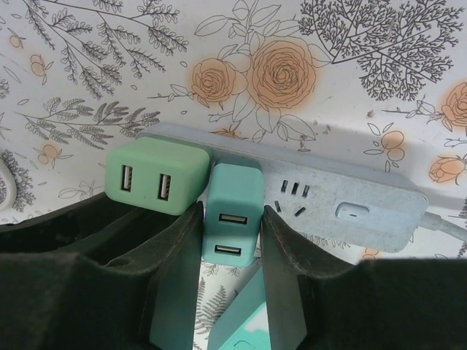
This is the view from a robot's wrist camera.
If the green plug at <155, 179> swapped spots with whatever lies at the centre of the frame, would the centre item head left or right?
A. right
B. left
B.
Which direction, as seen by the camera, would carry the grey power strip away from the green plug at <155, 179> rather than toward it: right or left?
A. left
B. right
B.
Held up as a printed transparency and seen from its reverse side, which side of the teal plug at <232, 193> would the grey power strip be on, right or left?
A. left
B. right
A.
